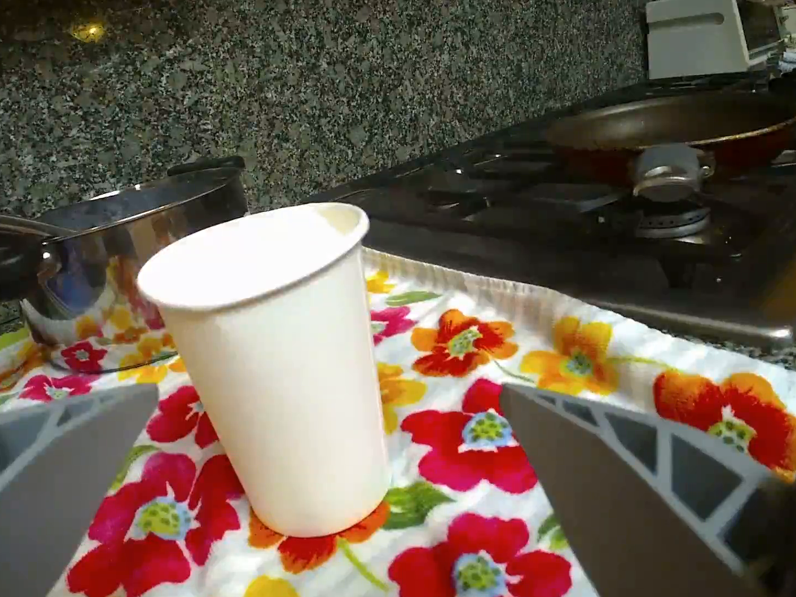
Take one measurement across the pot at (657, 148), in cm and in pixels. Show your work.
True span ≈ 15.9 cm
Edge pixels: (570, 165), (794, 127)
Span in pixels = √((794 − 570)² + (165 − 127)²) = 227 px
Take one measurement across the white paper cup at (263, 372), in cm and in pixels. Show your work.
True span ≈ 12.2 cm
Edge pixels: (250, 215), (276, 530)
Span in pixels = √((276 − 250)² + (530 − 215)²) = 316 px
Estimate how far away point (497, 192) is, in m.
0.501
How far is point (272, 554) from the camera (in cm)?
18.6
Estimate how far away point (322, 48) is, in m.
0.706
